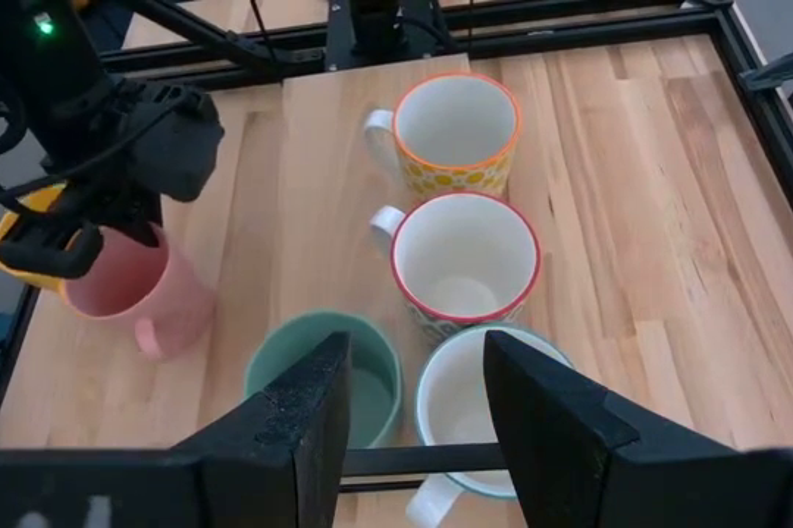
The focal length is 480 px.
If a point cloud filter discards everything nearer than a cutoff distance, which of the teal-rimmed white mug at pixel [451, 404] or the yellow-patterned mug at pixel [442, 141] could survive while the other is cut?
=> the yellow-patterned mug
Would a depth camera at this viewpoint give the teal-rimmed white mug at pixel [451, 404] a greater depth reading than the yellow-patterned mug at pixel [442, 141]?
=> no
